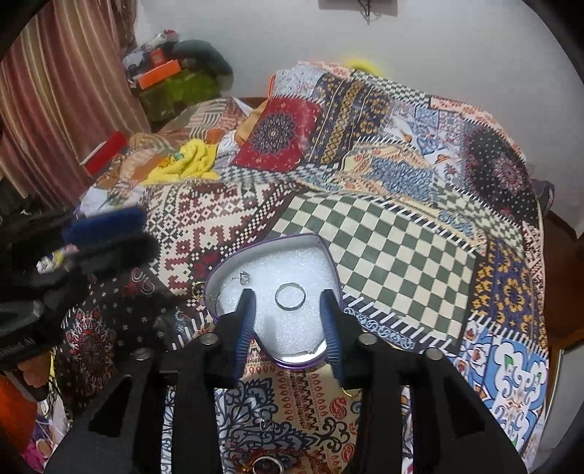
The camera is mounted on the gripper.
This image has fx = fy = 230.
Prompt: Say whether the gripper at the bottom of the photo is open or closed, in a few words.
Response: It is open.

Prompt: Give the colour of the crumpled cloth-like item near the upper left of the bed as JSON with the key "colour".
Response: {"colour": "yellow"}

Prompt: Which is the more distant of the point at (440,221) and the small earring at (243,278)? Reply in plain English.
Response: That would be the point at (440,221).

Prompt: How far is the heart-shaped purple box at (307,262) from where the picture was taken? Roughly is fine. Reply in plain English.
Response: Depth: 17 centimetres.

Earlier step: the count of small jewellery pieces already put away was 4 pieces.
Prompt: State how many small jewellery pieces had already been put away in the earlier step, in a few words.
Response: 4 pieces

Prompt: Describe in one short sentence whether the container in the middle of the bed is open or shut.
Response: The container is open, with its inside showing.

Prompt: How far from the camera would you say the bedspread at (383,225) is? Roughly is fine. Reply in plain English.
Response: Depth: 20 centimetres.

